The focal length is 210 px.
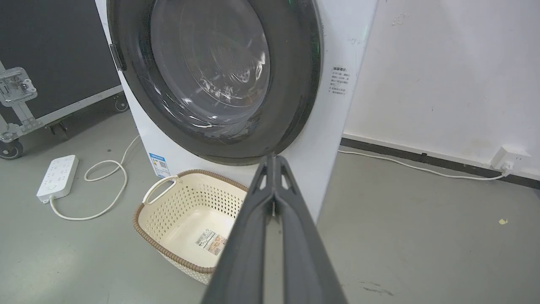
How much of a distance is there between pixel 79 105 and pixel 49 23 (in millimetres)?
366

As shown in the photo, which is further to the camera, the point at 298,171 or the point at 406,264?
the point at 406,264

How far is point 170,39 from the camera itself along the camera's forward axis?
471mm

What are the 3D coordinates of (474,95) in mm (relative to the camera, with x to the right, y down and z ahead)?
(763, -204, 729)

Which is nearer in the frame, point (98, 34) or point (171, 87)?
point (171, 87)

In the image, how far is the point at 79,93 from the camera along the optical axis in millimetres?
990

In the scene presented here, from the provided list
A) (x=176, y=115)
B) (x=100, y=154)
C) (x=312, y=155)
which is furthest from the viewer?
(x=100, y=154)

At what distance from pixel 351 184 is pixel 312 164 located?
0.42m

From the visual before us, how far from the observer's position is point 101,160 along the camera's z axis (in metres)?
0.91

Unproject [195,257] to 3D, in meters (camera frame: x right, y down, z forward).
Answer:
(-0.204, 0.297, 0.567)

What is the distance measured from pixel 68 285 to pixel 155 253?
0.22 metres

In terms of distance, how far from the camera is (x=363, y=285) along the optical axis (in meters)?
0.53

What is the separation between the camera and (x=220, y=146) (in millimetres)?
498

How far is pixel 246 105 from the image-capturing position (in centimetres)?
49.2

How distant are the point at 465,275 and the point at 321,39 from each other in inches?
29.06

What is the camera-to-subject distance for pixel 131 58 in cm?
47.9

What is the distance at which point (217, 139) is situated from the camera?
491 millimetres

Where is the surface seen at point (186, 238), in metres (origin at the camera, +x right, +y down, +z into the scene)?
(-0.247, 0.263, 0.614)

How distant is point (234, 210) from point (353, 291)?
392 mm

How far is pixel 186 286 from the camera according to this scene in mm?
511

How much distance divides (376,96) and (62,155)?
56.68 inches

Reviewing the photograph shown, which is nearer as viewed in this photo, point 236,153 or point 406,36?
point 236,153

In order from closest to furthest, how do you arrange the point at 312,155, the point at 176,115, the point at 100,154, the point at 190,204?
the point at 312,155 < the point at 176,115 < the point at 190,204 < the point at 100,154
